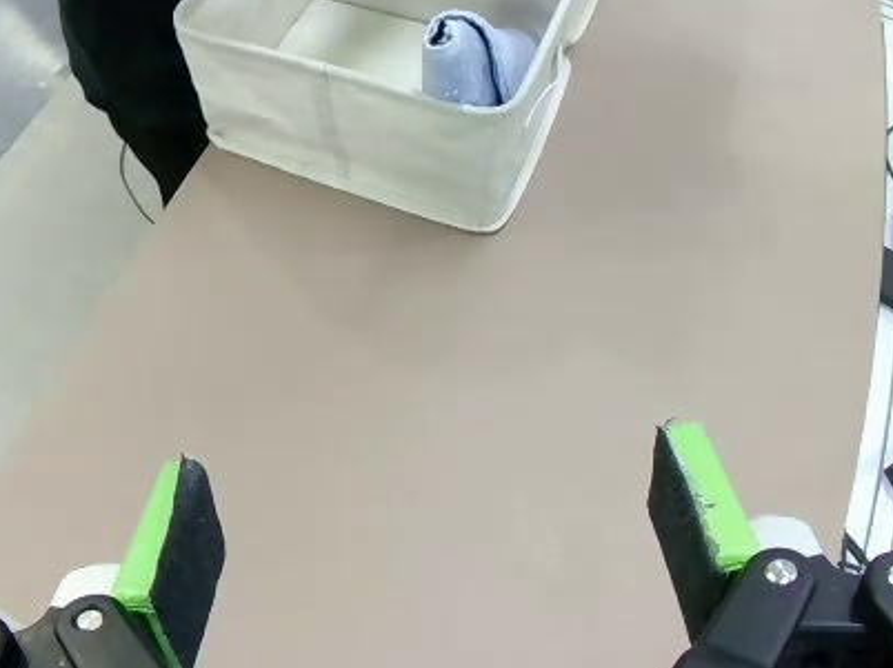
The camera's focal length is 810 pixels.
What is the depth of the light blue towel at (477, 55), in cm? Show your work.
Actual span: about 5.7 cm
Endpoints: (465, 103), (486, 21)
Apparent span = sqrt((486 - 465)^2 + (103 - 21)^2) = 85 px
Distance from the camera = focal length * actual span / apparent span = 810 * 5.7 / 85 = 54.3 cm
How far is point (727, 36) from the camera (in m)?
0.737
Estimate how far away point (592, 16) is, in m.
0.760
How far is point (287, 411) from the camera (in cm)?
56.7
